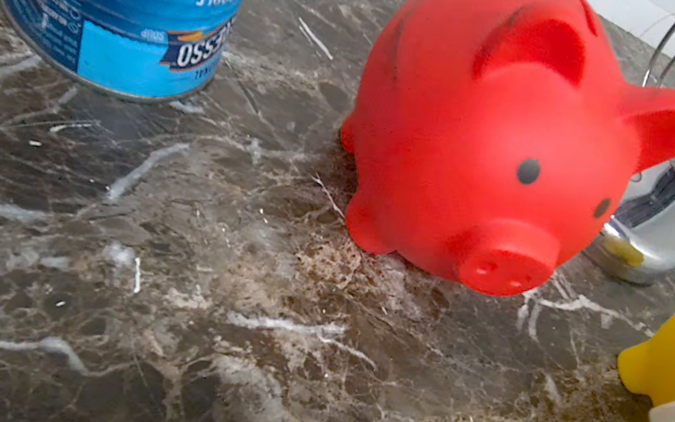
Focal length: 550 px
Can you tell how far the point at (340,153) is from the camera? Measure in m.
Maybe 0.264 metres.
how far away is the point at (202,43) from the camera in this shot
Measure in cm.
Somewhere near 21.4 centimetres.
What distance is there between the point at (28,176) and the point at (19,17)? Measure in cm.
About 6.0 centimetres apart.
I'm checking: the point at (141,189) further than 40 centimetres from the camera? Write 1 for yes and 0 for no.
0
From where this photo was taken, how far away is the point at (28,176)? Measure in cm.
18.0 centimetres or so.
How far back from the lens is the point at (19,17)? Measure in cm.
Depth: 20.6 centimetres.
